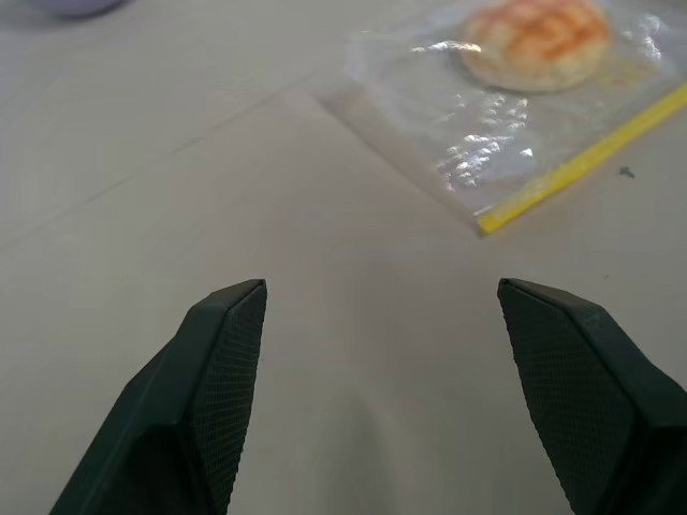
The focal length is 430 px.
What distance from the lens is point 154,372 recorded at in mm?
63

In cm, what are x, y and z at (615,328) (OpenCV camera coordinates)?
(4.5, 1.2, 6.9)

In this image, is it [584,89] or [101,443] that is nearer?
[101,443]

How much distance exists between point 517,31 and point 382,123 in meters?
0.11

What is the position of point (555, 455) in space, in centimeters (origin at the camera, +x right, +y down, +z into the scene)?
(3.9, 3.6, 7.6)

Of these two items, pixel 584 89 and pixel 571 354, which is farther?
pixel 584 89

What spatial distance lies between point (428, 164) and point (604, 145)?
99 millimetres

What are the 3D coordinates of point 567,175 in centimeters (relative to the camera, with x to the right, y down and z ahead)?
(12.1, -4.5, 22.9)

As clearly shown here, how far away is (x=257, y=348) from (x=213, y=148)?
216 millimetres

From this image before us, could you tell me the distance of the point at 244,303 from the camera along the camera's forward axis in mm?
83

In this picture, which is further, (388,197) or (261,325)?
(388,197)

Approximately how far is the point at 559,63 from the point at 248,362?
281 mm

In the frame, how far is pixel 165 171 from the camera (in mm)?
271

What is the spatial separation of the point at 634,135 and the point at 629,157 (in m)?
0.02

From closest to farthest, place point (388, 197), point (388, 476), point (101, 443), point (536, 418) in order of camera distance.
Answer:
point (101, 443) → point (536, 418) → point (388, 476) → point (388, 197)

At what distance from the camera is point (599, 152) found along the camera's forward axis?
0.23m

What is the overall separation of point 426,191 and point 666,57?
185 mm

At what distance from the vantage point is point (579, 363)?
0.07 metres

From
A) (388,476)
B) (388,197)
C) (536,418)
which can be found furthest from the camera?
(388,197)

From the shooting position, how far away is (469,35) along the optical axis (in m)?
0.29

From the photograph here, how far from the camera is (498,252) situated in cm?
20.6

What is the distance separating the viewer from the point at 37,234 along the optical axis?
25.7 centimetres

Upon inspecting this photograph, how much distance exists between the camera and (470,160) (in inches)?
9.51
